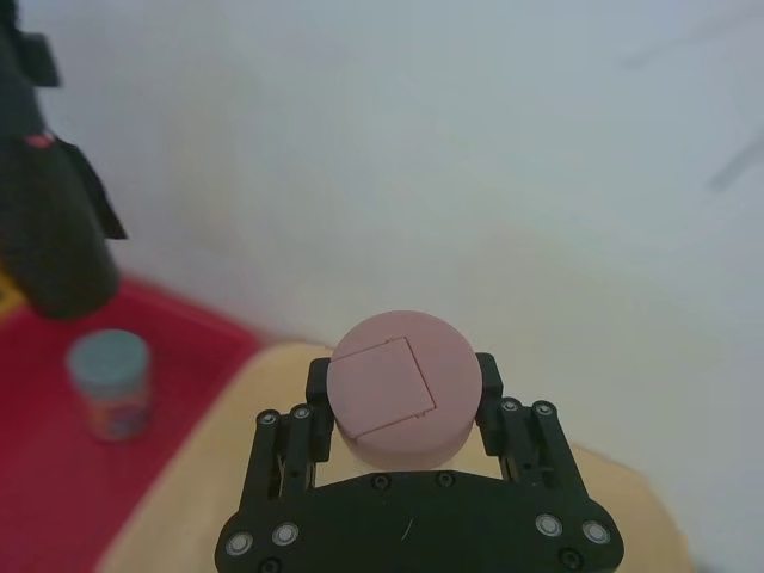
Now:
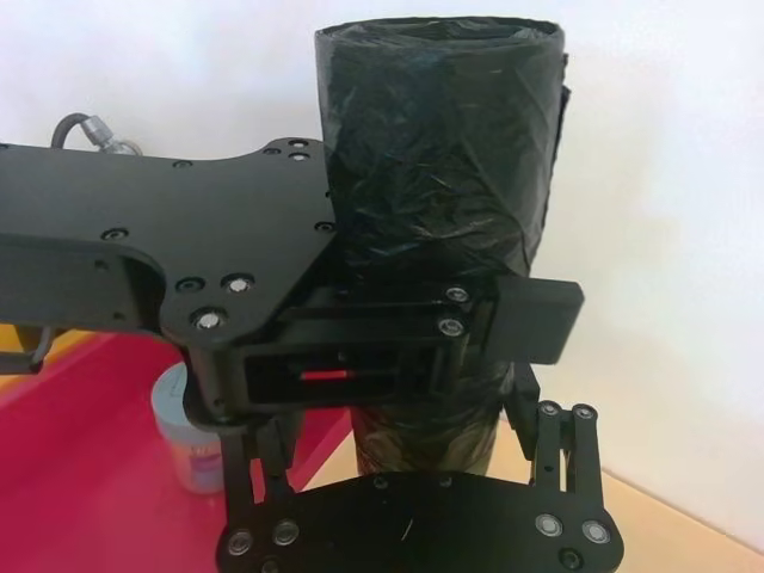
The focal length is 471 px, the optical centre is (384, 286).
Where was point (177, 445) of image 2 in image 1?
[93, 400]
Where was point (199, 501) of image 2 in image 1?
[113, 449]
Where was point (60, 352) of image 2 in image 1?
out of view
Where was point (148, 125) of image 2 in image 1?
hidden
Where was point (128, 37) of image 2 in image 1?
out of view
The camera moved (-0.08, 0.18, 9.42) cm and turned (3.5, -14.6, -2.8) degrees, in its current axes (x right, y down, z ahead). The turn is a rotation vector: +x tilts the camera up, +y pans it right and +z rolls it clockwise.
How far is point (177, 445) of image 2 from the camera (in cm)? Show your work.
Same point in image 1: (93, 400)
Lens distortion: small
With the camera's turn undone = (93, 400) rotated by (-3.5, 14.6, 2.8) degrees = (231, 406)
Shift in x = 231 - 177 = 54 px
Pixels from centre = 231 - 384 = -153 px
Depth = (focal length * move right - pixels from centre * move ahead) / shift = (471 * (-0.08) - (-153) * 9.42) / 54 = (-37.68 - (-1441.26)) / 54 = 1403.58 / 54 = 26.0 cm
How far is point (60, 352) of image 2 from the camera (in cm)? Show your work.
Same point in image 1: out of view, so can't triangulate
Depth by eye ≈ 29.1 cm
